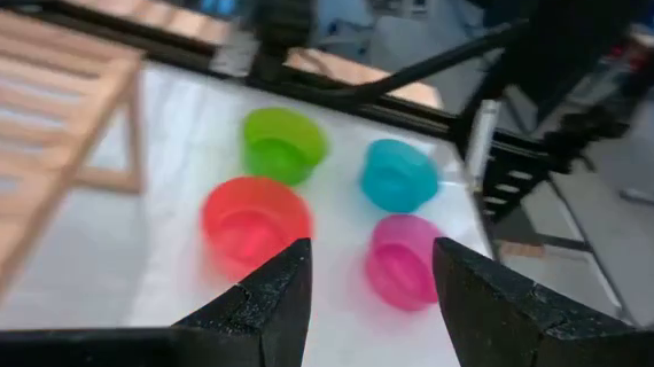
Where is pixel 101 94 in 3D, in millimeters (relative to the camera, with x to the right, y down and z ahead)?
(-162, -64, 271)

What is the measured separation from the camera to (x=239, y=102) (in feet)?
1.943

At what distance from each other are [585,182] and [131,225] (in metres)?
3.046

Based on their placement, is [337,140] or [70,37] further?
[337,140]

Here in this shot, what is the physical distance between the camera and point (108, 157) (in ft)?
1.467

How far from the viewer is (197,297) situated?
1.226ft

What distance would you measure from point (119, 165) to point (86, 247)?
0.361 ft

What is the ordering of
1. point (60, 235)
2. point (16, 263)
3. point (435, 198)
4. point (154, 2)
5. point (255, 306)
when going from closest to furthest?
point (255, 306) < point (16, 263) < point (60, 235) < point (435, 198) < point (154, 2)

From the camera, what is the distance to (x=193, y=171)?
0.475m

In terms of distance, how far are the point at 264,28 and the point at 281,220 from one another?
0.965 ft

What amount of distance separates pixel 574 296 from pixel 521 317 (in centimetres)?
224.1

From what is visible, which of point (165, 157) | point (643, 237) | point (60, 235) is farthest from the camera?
point (643, 237)

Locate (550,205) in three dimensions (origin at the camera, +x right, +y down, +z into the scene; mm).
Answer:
(1419, 142, 2297)

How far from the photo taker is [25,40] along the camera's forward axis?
279 millimetres

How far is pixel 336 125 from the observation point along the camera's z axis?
63.2 centimetres

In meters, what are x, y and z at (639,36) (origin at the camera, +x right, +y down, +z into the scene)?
(2.374, -1.121, 2.731)

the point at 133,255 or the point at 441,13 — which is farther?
the point at 441,13

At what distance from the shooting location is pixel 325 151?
1.655ft

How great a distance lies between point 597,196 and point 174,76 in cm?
291.4

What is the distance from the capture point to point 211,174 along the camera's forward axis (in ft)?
1.578

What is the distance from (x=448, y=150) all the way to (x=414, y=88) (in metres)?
0.176

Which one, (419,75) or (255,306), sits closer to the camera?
(255,306)

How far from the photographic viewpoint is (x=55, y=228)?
37.6 centimetres
